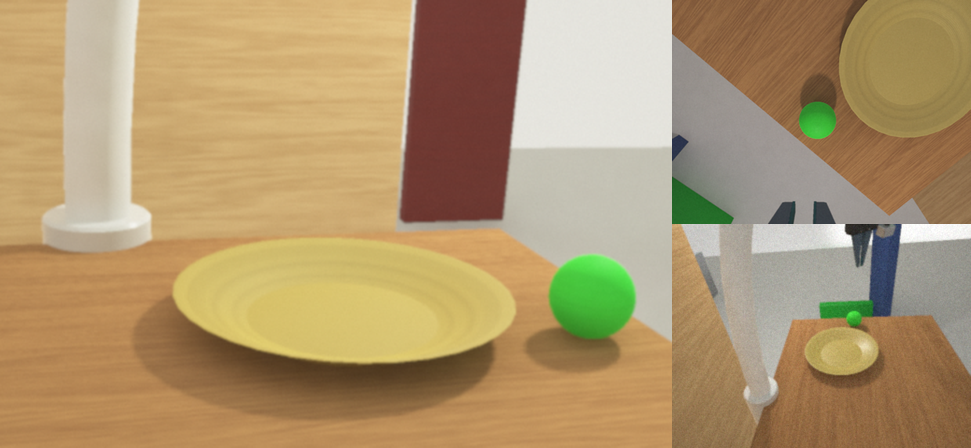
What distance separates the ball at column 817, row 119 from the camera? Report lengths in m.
0.282
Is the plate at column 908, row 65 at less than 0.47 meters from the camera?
Yes
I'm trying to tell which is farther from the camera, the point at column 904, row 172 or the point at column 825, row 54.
point at column 904, row 172
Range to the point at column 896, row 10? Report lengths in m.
0.287
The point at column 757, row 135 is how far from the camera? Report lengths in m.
1.238
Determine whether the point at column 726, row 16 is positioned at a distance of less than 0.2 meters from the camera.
No
